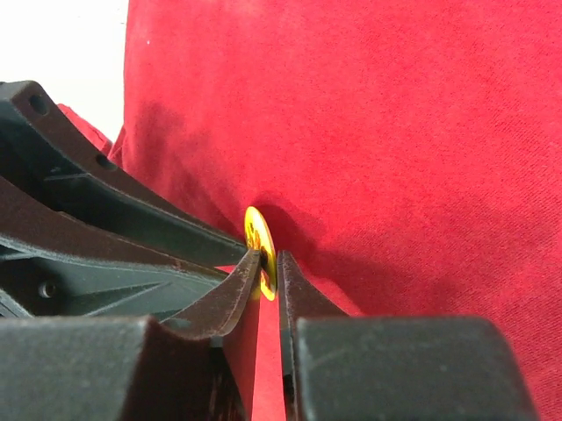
Distance of point column 288, row 284 from the lens?

The depth is 102mm.

Which sits further from the lens, point column 338, row 48 or point column 233, row 110?

I think point column 233, row 110.

Is the gap between the camera and point column 227, row 208 smaller than 70mm? Return a boolean.

false

